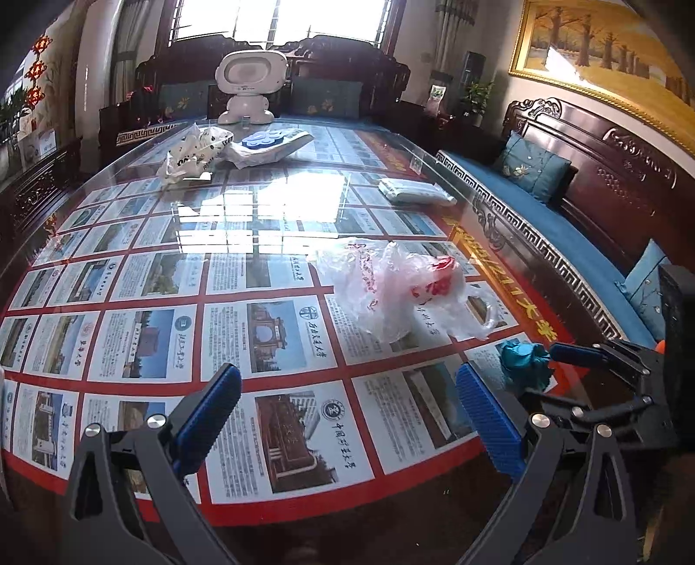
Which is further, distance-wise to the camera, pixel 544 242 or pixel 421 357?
pixel 544 242

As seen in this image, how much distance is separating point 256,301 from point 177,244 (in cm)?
12.8

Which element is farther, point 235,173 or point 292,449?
point 235,173

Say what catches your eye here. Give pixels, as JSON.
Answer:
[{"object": "thin clear plastic bag", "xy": [400, 291]}]

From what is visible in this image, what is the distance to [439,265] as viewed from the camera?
7.80 inches

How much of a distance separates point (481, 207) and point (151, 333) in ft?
1.94

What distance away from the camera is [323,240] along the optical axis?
0.29 metres

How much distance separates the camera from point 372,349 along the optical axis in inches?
7.80

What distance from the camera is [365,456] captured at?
0.454 feet

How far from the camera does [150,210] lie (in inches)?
11.09

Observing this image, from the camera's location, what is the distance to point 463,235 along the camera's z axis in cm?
37.8

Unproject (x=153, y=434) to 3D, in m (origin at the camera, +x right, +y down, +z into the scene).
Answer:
(-0.056, 0.042, 0.053)

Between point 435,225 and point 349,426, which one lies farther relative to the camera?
point 435,225

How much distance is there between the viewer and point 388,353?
7.79 inches

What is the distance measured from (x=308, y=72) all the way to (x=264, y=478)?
219.5 cm

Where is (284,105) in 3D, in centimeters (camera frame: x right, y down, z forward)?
(-45.7, -129.9, 152.2)

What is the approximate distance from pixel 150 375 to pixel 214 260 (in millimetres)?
129

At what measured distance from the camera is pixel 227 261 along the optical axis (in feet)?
0.78
